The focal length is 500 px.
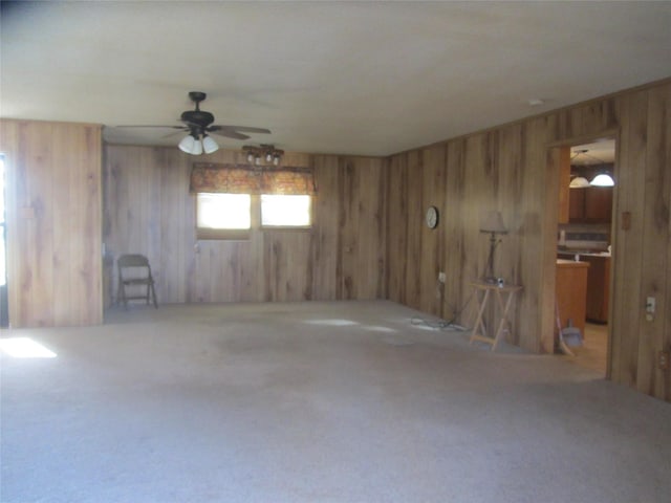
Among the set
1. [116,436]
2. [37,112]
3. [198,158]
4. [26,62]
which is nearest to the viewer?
[116,436]

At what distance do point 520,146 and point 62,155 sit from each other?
16.3 ft

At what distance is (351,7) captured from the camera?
95.1 inches

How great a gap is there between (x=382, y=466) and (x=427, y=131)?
4183mm

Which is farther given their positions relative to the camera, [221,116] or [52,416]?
[221,116]

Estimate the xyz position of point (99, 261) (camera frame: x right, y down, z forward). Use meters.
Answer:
(-2.72, 0.11, 5.71)

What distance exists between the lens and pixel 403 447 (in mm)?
2727

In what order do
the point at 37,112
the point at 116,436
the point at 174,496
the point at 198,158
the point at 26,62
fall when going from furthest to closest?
the point at 198,158, the point at 37,112, the point at 26,62, the point at 116,436, the point at 174,496

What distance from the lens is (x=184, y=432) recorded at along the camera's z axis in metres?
2.89

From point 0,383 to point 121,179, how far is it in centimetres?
400

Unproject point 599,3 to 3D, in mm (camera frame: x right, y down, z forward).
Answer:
(1243, -1169, 2340)

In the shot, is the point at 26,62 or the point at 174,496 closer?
the point at 174,496

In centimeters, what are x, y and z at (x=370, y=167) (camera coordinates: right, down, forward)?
(58, -139, 815)

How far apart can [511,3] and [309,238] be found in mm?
5780

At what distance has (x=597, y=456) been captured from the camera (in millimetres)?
2668

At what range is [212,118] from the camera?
415 centimetres

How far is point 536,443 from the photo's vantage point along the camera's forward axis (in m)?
2.80

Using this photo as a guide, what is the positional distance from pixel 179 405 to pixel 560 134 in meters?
3.95

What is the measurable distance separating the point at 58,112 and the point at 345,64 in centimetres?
332

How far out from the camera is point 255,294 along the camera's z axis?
7.70 m

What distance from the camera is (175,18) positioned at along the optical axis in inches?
102

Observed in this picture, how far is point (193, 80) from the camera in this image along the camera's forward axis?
12.2 feet

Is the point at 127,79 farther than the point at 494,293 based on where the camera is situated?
No
